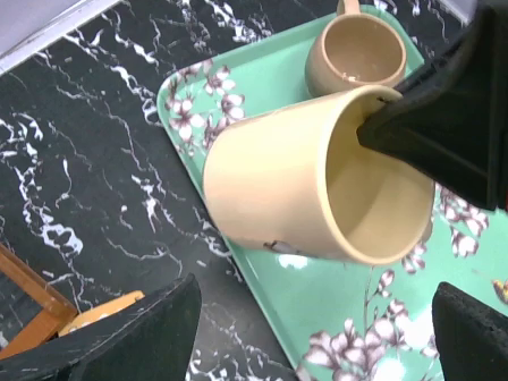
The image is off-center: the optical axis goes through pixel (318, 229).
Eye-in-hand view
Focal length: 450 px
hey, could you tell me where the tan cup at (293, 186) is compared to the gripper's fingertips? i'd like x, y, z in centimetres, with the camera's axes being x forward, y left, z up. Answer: (3.6, 0.9, 3.7)
